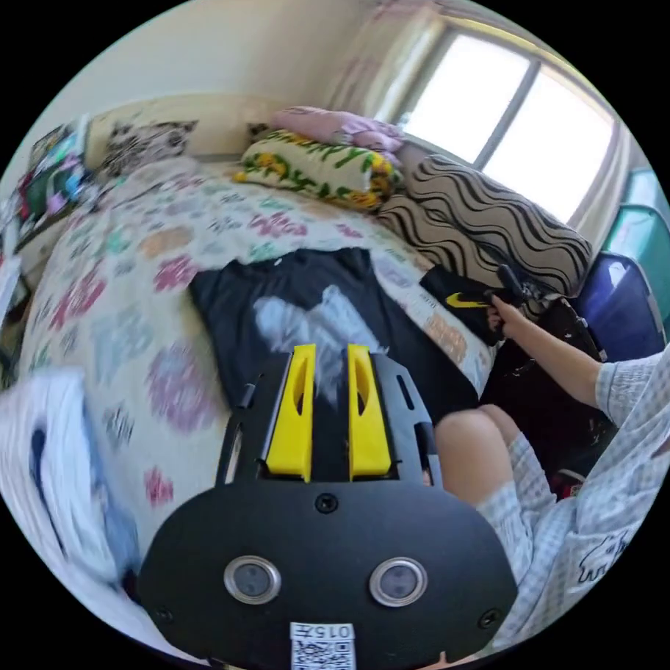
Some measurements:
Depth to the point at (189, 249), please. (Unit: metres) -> 0.466
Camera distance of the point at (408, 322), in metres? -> 0.549
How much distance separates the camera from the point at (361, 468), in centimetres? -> 5.9
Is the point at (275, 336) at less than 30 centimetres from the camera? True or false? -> False.
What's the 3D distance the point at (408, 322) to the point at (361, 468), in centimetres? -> 53.2
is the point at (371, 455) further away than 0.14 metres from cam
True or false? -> False.
